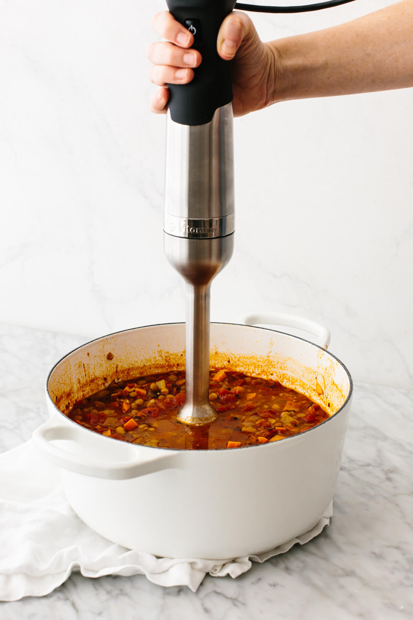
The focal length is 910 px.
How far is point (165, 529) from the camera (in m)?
0.751
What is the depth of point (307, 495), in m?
0.775
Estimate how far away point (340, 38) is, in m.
0.918
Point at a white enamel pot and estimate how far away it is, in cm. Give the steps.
Location: (199, 477)
Endpoints: (45, 457), (345, 433)
Apparent size = √((345 - 45)² + (457 - 433)²) = 301 px
Physical size ≈ 25.1 cm
Distance = focal length · physical size / apparent size = 910 · 25.1 / 301 = 75.9 cm
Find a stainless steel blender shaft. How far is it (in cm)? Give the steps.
Location: (199, 237)
Endpoints: (196, 423), (218, 108)
Apparent size = √((218 - 196)² + (423 - 108)²) = 316 px
Physical size ≈ 26.3 cm
Distance = focal length · physical size / apparent size = 910 · 26.3 / 316 = 75.7 cm
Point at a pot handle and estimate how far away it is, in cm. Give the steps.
Location: (96, 465)
Endpoints: (33, 440), (178, 466)
Apparent size = √((178 - 33)² + (466 - 440)²) = 147 px
Physical size ≈ 11.4 cm
Distance = focal length · physical size / apparent size = 910 · 11.4 / 147 = 70.6 cm
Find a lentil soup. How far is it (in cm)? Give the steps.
Location: (226, 396)
Endpoints: (70, 412), (328, 415)
Apparent size = √((328 - 70)² + (415 - 412)²) = 258 px
Physical size ≈ 26.2 cm
Distance = focal length · physical size / apparent size = 910 · 26.2 / 258 = 92.4 cm
